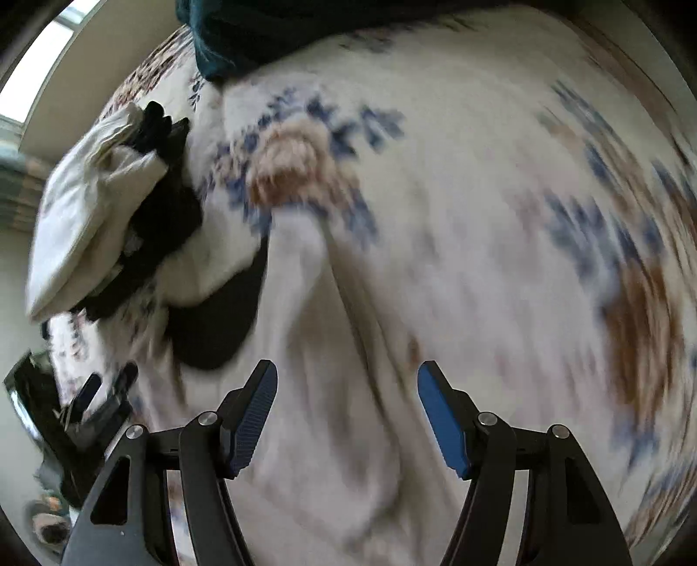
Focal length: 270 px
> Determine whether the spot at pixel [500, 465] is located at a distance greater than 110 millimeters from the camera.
No.
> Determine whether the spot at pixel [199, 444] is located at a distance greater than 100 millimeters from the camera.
No.
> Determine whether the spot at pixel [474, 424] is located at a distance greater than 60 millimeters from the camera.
Yes.
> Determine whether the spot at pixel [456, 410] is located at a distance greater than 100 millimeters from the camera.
No.
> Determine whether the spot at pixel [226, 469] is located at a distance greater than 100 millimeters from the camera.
No.
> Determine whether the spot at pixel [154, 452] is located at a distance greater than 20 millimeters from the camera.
Yes.
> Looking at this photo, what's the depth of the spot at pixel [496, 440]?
Approximately 62 millimeters.
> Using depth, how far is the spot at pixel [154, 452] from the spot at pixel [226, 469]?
Approximately 27 millimeters.
